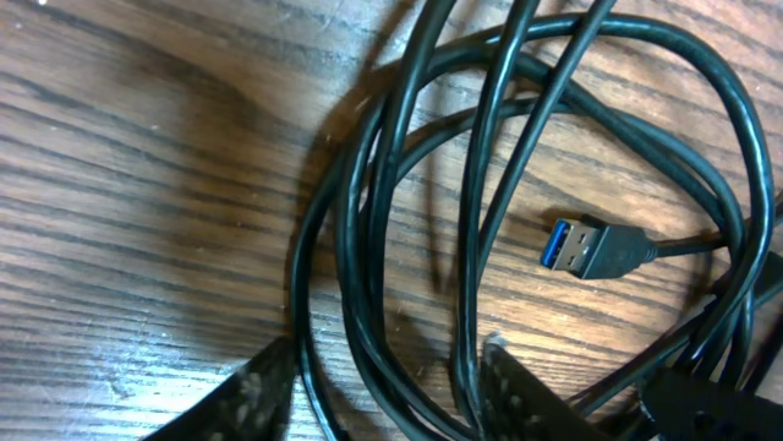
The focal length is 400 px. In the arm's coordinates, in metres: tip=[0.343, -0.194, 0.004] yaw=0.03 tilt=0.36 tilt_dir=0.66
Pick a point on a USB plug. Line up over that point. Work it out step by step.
USB plug: pixel (593, 249)
Going straight down, the gripper lands at: (382, 349)
Offset right in the picture: about 0.057 m
Offset up in the picture: about 0.024 m
Picture right, in the arm's axes = (cos(yaw), sin(yaw)) = (cos(0.03), sin(0.03)) = (1.000, 0.030)
Picture up, in the arm's axes = (-sin(yaw), cos(yaw)) = (-0.030, 1.000)
Move = offset right * picture right + offset up * picture up = 0.057 * (1.000, 0.030) + 0.024 * (-0.030, 1.000) = (0.056, 0.026) m
Goal = tip + move = (0.343, -0.194) + (0.056, 0.026) = (0.399, -0.168) m
Length of the move = sqrt(0.056^2 + 0.026^2) = 0.062 m
Lined up already (within 0.02 m)? 0.062 >= 0.02, so no
